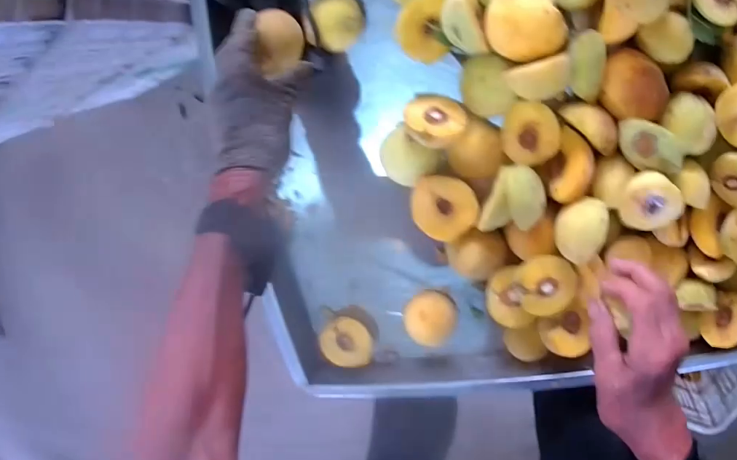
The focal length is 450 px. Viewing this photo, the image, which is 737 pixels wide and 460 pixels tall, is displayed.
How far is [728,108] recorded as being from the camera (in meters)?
0.32

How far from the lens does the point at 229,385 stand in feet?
1.00

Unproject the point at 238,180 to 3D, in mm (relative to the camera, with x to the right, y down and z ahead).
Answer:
(-108, -41, 360)

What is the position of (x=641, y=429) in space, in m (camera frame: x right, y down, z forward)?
(0.217, 0.164, 0.287)

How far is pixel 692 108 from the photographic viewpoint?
1.088 feet

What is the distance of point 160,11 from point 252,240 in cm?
42.7

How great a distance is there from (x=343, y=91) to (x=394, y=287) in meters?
0.25

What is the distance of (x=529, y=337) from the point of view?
50.8 centimetres

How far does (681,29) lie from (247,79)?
15.52 inches

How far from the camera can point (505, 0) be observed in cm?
36.0

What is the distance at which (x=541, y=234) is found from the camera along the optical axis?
0.45 metres

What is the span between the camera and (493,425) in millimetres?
1251

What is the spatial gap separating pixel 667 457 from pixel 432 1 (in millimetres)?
469

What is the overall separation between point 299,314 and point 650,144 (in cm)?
49.1

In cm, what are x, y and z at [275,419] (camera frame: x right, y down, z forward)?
(-37.9, 71.7, 159.5)

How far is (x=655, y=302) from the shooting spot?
11.27 inches

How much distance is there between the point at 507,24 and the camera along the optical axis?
1.176 ft
